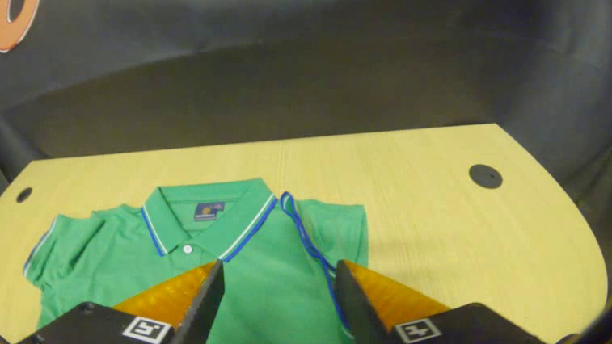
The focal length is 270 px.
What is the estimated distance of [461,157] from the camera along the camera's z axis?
335 millimetres

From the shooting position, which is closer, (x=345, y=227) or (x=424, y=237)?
(x=424, y=237)

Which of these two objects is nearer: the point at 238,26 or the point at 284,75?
the point at 238,26

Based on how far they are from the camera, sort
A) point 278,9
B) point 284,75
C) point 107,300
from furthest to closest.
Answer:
point 284,75 → point 278,9 → point 107,300

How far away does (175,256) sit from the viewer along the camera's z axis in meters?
0.232

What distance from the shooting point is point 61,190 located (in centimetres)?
31.3

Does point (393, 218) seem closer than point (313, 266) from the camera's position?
No

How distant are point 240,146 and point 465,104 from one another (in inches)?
14.76

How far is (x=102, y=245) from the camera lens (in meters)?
0.235

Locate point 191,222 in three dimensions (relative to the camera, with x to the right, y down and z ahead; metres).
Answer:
(-0.130, 0.068, 0.274)

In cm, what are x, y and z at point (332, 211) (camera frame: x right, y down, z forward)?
(3.1, 5.1, 29.4)

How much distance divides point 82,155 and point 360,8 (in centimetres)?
56.9

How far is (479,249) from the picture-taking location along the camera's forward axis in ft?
0.714

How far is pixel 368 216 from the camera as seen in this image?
0.276 metres

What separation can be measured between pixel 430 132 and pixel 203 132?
14.35 inches

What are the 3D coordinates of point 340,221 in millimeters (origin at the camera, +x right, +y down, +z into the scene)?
(39, 62, 280)

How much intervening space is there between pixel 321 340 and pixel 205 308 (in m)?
0.123

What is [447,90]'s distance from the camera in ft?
1.085

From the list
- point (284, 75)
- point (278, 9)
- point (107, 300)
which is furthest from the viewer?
point (284, 75)

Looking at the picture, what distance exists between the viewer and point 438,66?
0.299m

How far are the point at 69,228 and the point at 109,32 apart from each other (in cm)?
31.9

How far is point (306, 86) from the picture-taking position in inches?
12.73

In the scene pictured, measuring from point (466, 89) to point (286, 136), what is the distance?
299mm
